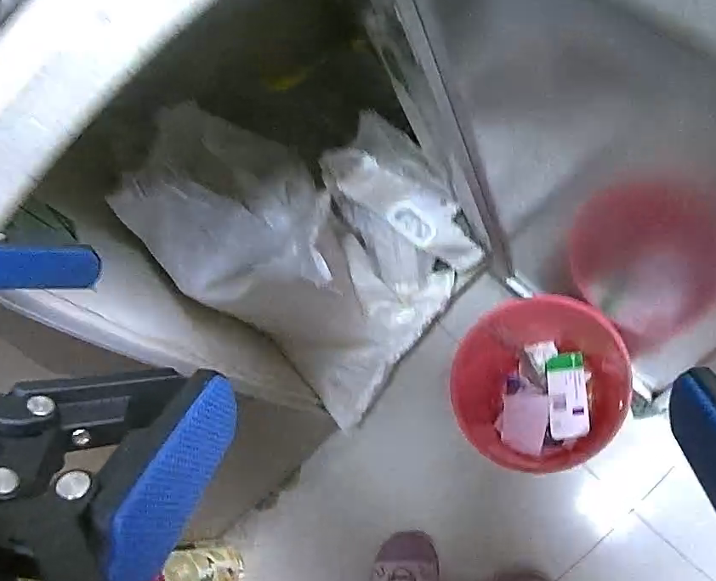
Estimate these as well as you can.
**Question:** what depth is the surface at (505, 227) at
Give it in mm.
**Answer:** Approximately 589 mm

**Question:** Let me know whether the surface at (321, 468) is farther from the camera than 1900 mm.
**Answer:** Nope

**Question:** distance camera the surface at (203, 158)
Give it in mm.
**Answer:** Approximately 527 mm

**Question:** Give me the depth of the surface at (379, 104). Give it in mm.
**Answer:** Approximately 579 mm

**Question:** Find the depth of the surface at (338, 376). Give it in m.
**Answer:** Approximately 0.737 m

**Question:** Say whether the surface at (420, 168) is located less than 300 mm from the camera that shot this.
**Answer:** Nope

